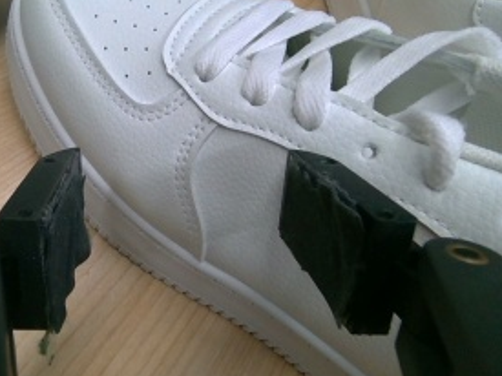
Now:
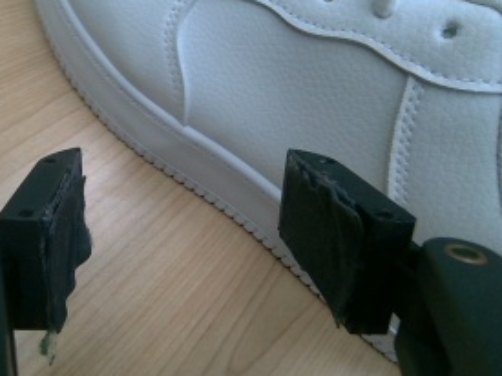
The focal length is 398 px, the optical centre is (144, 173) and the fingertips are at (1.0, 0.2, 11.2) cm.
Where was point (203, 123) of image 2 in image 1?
[223, 261]
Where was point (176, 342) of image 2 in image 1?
out of view
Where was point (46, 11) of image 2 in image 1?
[29, 117]
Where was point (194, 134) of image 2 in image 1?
[213, 270]
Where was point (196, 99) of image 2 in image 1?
[214, 240]
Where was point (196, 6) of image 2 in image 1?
[210, 141]
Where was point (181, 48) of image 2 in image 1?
[195, 187]
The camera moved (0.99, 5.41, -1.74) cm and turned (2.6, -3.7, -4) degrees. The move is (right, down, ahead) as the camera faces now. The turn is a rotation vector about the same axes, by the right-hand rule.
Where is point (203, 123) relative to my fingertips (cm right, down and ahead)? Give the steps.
In image 1: (223, 261)
Lens distortion: small
With the camera's turn undone = (223, 261) rotated by (-2.6, 3.7, 4) degrees = (244, 288)
Disparity in y = 288 - 123 = 165 px
Pixels from centre = 288 - 173 = 115 px
Depth = (focal length * move down - pixels from centre * move ahead) / disparity = (398 * 5.41 - 115 * (-1.74)) / 165 = (2153.18 - (-200.1)) / 165 = 2353.28 / 165 = 14.3 cm
Right of the camera = (x - centre x) * depth / focal length = (203 - 144) * 14.3 / 398 = 2.1 cm
Down from the camera = (y - centre y) * depth / focal length = (123 - 173) * 14.3 / 398 = -1.8 cm
Offset = (right, down, depth) - fingertips = (2.1, -1.8, 14.3) - (1.0, 0.2, 11.2) = (1.1, -2.0, 3.1) cm
Between the fingers? no
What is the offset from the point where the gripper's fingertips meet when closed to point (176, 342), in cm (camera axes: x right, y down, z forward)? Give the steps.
In image 1: out of view, so can't triangulate
Estimated depth: about 14.0 cm
Right of the camera = (x - centre x) * depth / focal length = (176 - 144) * 14.0 / 398 = 1.1 cm
Down from the camera = (y - centre y) * depth / focal length = (342 - 173) * 14.0 / 398 = 5.9 cm
Offset = (right, down, depth) - fingertips = (1.1, 5.9, 14.0) - (1.0, 0.2, 11.2) = (0.1, 5.7, 2.8) cm
Between the fingers? no
